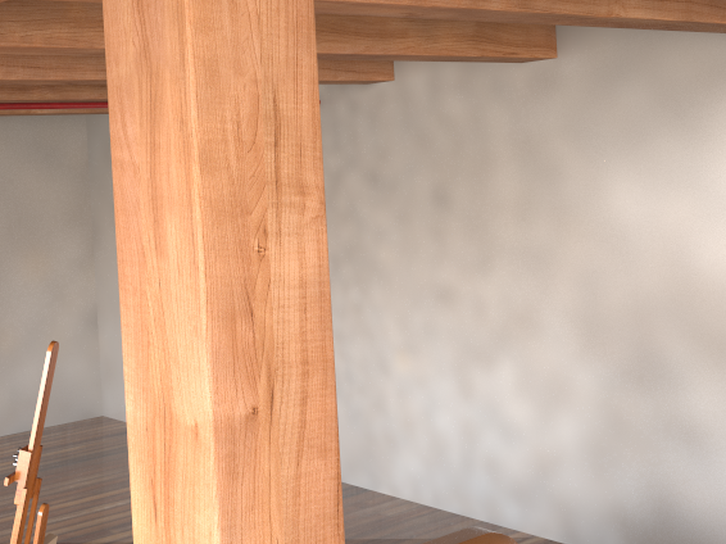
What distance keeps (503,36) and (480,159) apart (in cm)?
114

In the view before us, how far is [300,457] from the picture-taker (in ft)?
6.93

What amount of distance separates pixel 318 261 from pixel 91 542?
642 centimetres

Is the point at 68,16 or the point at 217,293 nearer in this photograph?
the point at 217,293

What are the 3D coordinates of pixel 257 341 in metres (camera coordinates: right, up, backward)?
(-0.19, -0.12, -2.03)

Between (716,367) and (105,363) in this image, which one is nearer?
(716,367)

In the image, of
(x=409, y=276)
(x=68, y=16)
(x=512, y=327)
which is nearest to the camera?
(x=68, y=16)

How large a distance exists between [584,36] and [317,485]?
5.51 m

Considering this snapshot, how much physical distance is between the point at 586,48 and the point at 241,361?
5.57 metres

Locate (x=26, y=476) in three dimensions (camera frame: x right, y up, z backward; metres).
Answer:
(-0.81, -0.49, -2.73)

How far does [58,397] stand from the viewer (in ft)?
38.4

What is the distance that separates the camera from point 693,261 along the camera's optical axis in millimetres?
6770

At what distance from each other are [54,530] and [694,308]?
469cm

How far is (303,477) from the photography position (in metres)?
2.12

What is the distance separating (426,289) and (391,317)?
17.4 inches

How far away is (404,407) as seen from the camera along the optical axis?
341 inches

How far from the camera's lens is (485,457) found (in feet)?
26.6

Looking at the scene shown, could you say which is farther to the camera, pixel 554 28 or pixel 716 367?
pixel 554 28

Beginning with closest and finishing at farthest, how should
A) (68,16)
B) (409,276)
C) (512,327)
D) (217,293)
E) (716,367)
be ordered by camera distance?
(217,293)
(68,16)
(716,367)
(512,327)
(409,276)

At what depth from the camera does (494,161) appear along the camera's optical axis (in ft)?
25.5

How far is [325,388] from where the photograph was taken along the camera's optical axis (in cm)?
214

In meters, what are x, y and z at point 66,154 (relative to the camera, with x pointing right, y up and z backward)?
(-3.11, 1.22, -11.65)

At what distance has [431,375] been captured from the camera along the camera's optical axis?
8.41 meters
